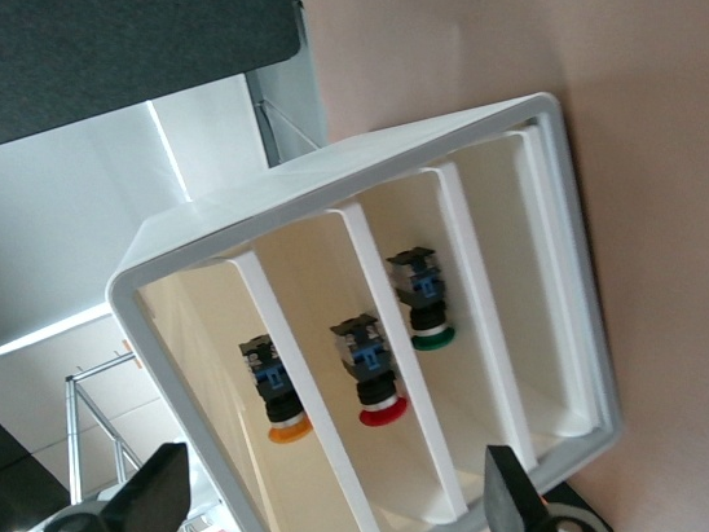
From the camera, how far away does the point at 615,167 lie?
31.0cm

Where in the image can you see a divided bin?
[333,486]

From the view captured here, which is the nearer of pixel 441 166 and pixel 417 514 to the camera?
pixel 441 166

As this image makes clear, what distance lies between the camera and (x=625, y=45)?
0.273m

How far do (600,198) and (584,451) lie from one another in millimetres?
204

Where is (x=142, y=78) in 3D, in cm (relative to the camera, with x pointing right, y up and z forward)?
(-106.6, 94.5, 257.6)

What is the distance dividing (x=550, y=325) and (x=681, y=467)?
137 mm

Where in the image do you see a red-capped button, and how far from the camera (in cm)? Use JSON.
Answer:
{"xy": [371, 372], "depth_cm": 35.8}

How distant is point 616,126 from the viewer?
29.8 centimetres

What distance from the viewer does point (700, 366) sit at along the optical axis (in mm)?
306

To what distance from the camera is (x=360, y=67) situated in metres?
0.582

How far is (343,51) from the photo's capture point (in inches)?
23.80

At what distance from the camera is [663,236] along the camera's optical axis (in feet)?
0.970

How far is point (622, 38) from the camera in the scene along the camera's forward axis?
273 millimetres

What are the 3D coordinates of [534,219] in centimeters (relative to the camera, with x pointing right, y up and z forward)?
(13.0, 3.3, 35.7)

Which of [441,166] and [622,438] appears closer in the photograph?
[441,166]

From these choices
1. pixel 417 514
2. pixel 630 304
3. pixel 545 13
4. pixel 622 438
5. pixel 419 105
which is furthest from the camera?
pixel 419 105

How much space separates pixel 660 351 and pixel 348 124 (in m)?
0.481

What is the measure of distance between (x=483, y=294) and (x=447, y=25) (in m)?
0.227
